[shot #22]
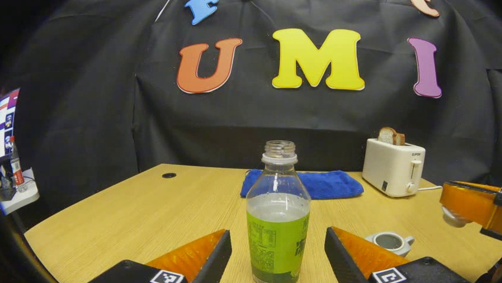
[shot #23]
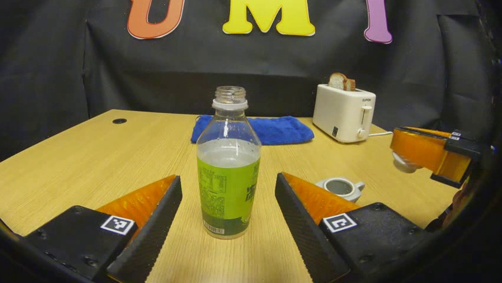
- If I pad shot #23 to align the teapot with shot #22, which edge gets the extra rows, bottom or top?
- Top.
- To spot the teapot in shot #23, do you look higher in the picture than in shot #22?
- Yes.
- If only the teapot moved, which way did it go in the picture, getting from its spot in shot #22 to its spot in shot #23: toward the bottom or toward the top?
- Toward the top.
